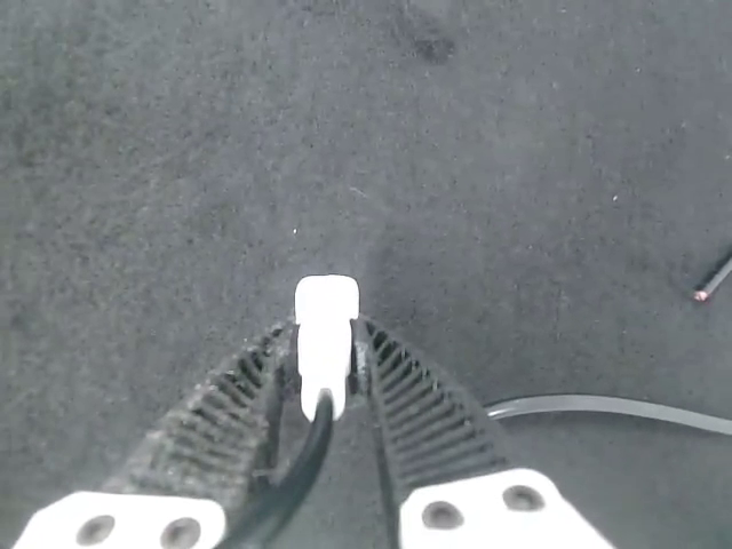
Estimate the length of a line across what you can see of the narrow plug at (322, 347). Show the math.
Physical span ~ 1.3 cm
Edges: (297, 347), (351, 347)
Span in pixels = 351 - 297 = 54 px
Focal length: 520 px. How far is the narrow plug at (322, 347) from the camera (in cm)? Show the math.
Distance = focal length * physical span / span in pixels = 520 * 1.3 / 54 = 12.5 cm
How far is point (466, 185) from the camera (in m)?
0.172
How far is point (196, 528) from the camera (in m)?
0.072
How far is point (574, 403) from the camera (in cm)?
17.0
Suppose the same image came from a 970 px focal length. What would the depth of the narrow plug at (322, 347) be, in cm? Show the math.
Distance = focal length * physical span / span in pixels = 970 * 1.3 / 54 = 23.4 cm
